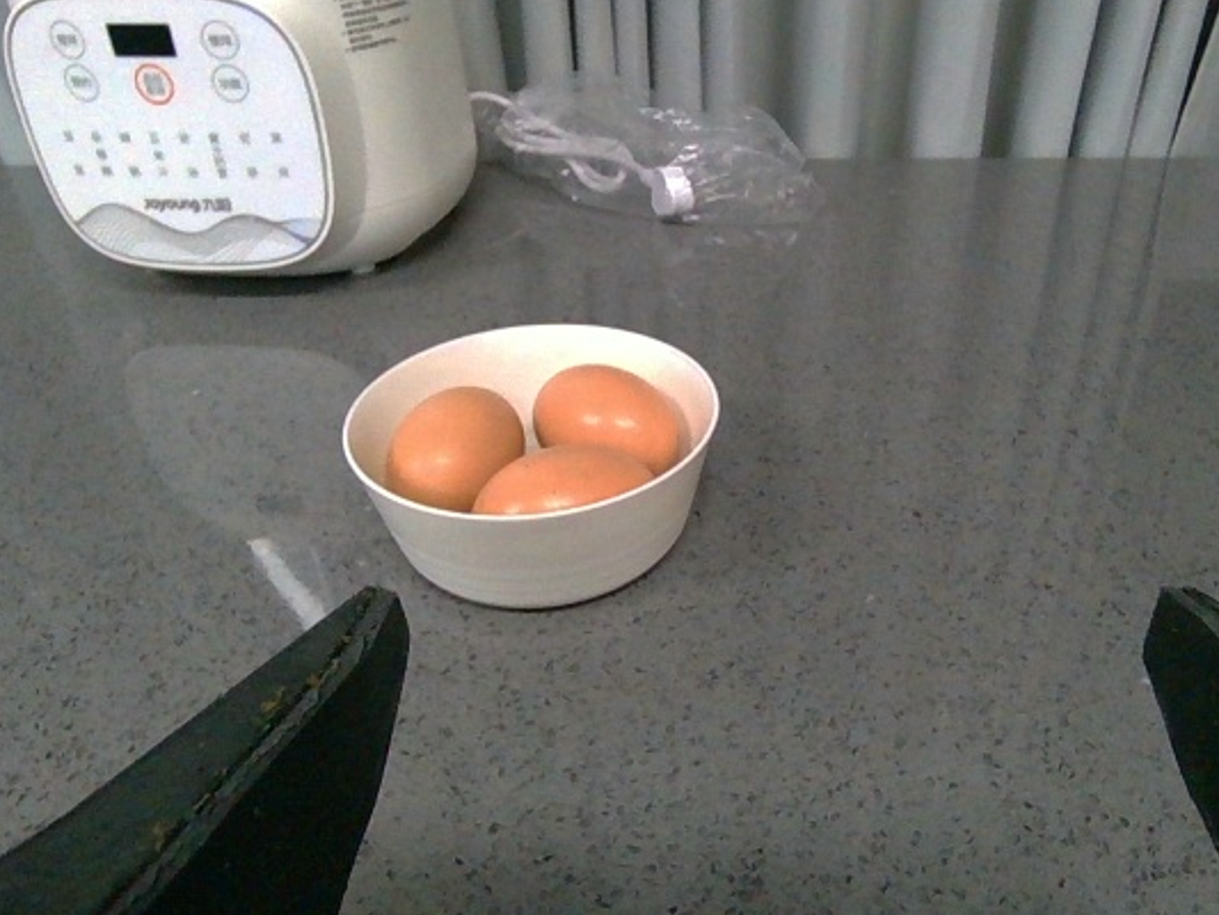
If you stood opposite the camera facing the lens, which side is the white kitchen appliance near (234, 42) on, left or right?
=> Right.
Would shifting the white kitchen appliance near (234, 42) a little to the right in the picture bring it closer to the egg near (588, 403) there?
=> Yes.
